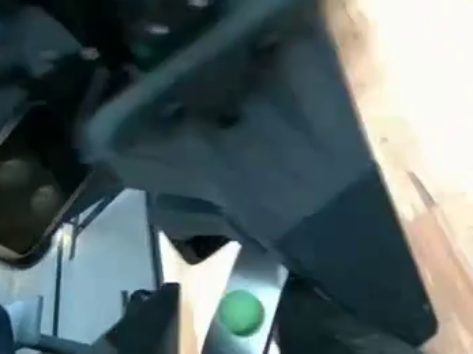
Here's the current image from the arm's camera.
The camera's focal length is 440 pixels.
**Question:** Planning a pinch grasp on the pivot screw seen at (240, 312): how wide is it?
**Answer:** 1.2 cm

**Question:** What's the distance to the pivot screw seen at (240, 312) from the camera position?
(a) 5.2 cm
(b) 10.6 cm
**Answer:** (b)

